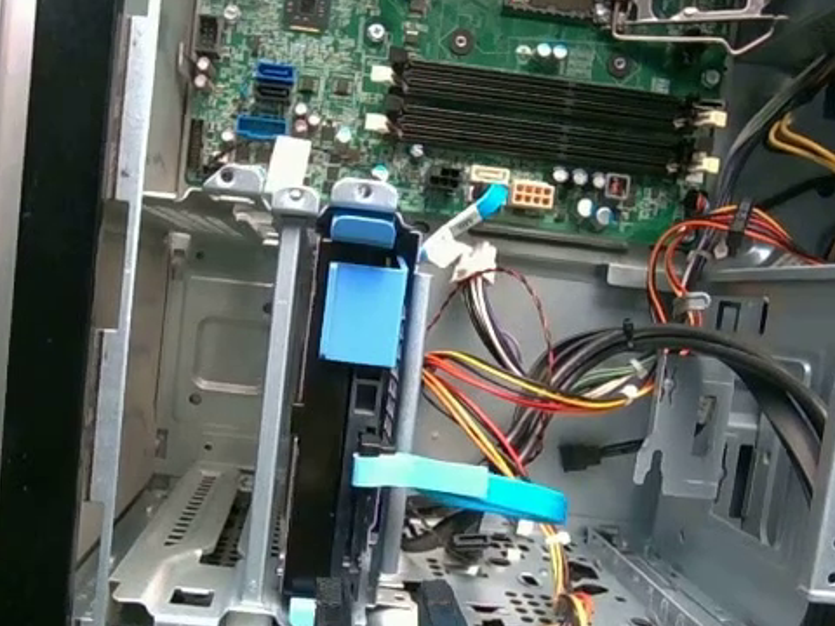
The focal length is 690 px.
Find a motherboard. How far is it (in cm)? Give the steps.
Position in the image: (439, 54)
Edges: (195, 33), (716, 98)
Apparent size = √((716 - 195)² + (98 - 33)²) = 525 px
True size ≈ 24.1 cm
Depth = focal length · true size / apparent size = 690 · 24.1 / 525 = 31.7 cm
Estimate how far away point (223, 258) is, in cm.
33.1
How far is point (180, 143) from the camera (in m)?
0.310
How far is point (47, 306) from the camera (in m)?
0.163
